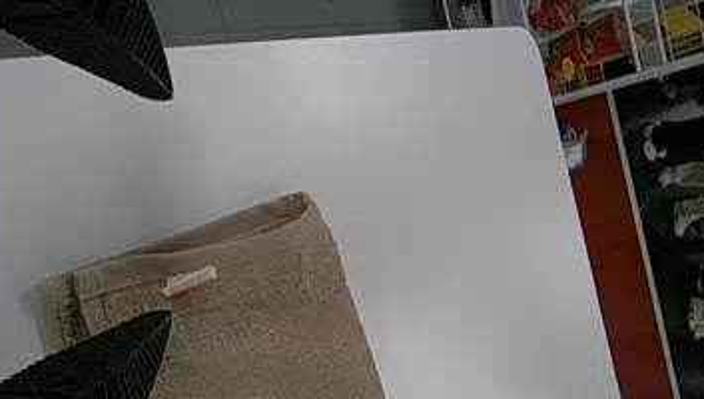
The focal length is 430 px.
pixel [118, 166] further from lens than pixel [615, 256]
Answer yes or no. No.
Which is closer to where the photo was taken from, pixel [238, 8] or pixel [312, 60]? Pixel [312, 60].
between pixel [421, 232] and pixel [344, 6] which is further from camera Pixel [344, 6].
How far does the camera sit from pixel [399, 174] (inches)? 14.3 inches.
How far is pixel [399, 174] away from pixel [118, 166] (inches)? 8.4 inches.
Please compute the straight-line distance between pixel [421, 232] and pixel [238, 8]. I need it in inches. 42.8 inches.
